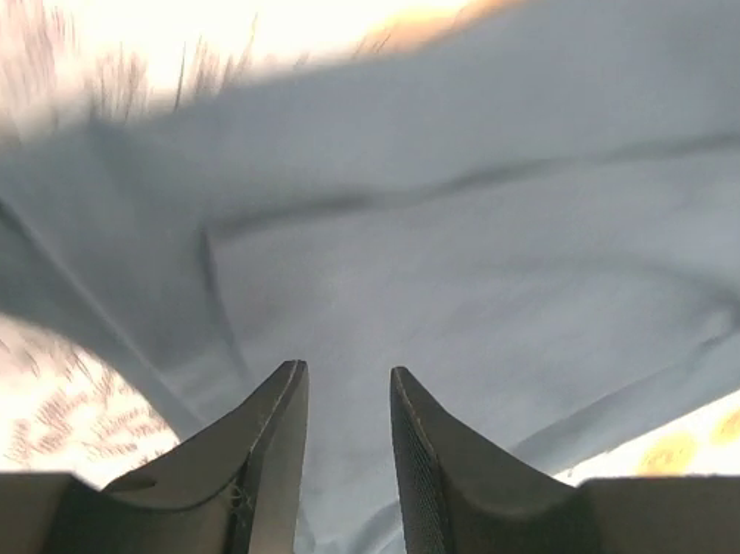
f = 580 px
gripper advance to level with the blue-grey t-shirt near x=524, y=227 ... 71 mm.
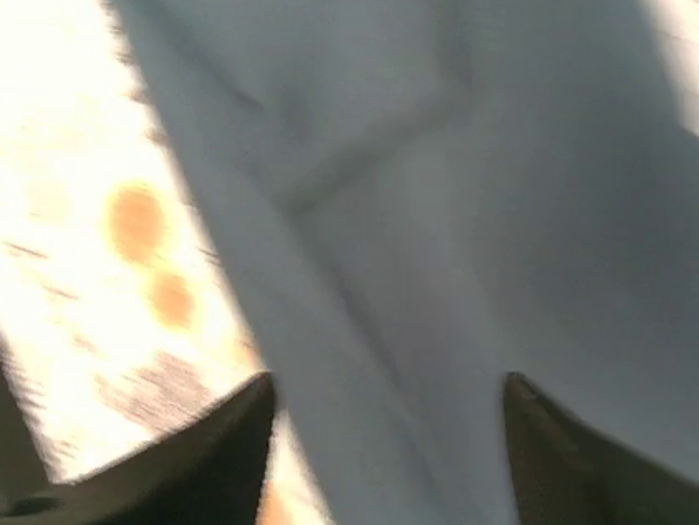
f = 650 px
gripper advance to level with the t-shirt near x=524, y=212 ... 98 mm.
